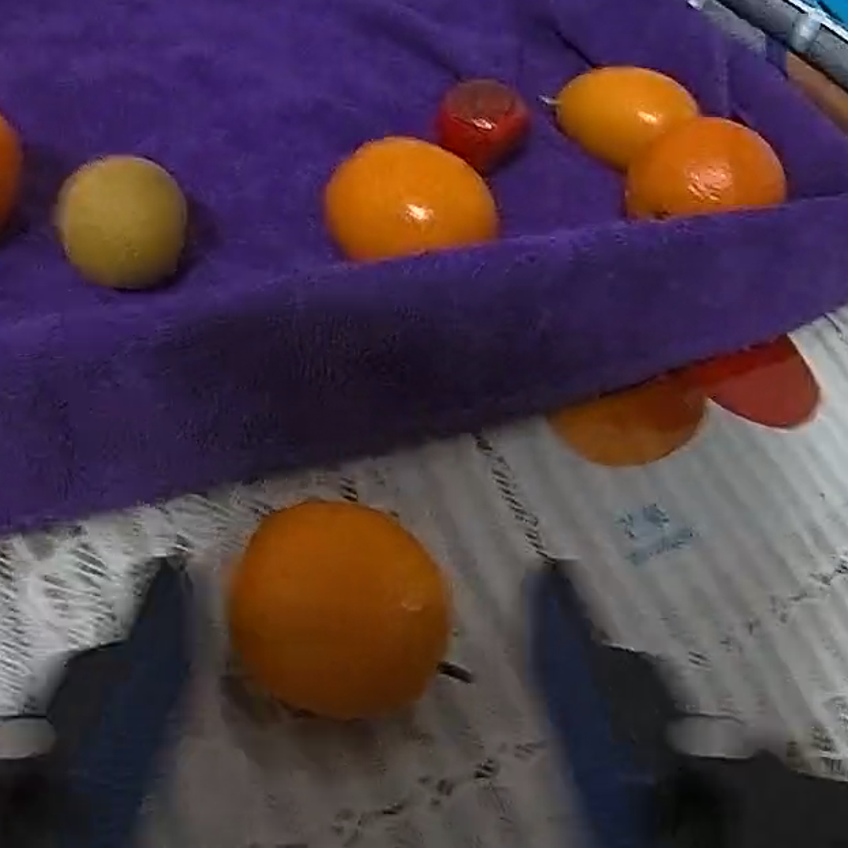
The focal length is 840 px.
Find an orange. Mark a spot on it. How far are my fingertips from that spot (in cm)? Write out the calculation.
Where the fingertips would meet: at (357, 583), depth ≈ 13.1 cm
Orange: at (339, 602), depth ≈ 10.9 cm
Ahead = object depth − fingertip depth = 10.9 − 13.1 = -2.2 cm
Right of the fingertips ≈ -0.2 cm
Down from the fingertips ≈ -0.3 cm
Distance = √(ahead² + right² + down²) = √((-2.2)² + (-0.2)² + (-0.3)²) = 2.2 cm
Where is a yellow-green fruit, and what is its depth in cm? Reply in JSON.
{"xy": [119, 215], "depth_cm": 15.6}
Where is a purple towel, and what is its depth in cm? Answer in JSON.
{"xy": [233, 37], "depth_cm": 24.5}
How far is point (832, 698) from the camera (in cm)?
13.3
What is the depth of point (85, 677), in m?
0.087
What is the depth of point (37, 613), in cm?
12.6
